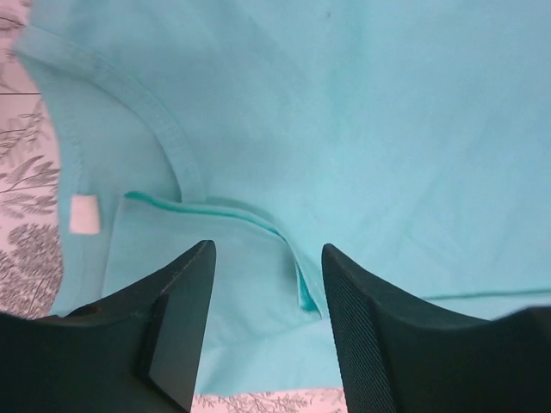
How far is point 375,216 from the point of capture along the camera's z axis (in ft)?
0.763

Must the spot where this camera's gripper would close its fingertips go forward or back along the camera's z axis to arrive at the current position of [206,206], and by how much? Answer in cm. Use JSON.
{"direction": "forward", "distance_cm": 6.8}

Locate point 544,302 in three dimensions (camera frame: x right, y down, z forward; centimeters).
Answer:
(23.1, 7.8, 28.0)

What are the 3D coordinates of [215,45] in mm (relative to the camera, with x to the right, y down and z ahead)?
(-29, -90, 183)

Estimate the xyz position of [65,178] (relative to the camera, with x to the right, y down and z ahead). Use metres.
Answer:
(-0.123, -0.019, 0.202)

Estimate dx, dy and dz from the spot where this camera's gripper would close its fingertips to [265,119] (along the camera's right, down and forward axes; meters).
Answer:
(0.000, -0.072, 0.051)

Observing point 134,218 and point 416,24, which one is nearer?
point 416,24

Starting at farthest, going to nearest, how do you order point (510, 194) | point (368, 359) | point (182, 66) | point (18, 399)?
point (510, 194)
point (182, 66)
point (368, 359)
point (18, 399)

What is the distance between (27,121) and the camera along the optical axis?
18.8 cm

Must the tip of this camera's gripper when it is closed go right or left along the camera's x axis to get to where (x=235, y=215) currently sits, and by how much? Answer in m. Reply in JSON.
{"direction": "left", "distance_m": 0.020}

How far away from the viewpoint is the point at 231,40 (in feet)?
0.600

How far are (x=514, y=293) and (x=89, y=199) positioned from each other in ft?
1.074

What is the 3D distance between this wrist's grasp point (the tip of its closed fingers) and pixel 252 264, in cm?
9.1

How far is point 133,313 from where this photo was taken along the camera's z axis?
7.2 centimetres

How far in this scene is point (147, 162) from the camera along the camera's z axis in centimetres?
20.3

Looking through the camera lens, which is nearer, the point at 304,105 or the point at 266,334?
the point at 304,105

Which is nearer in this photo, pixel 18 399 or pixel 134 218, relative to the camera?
pixel 18 399

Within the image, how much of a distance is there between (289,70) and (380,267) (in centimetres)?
15.2

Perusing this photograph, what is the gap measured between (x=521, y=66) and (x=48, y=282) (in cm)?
33.4

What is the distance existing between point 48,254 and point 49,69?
0.115 metres

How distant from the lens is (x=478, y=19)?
190mm

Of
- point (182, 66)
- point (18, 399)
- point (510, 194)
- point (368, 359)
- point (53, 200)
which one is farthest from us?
point (510, 194)

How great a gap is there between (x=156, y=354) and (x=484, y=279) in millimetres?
271

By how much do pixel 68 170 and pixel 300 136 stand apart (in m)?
0.141

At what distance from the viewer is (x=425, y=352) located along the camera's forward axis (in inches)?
1.98

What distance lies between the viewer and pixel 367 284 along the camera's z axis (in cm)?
9.5

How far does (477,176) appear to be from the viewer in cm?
22.9
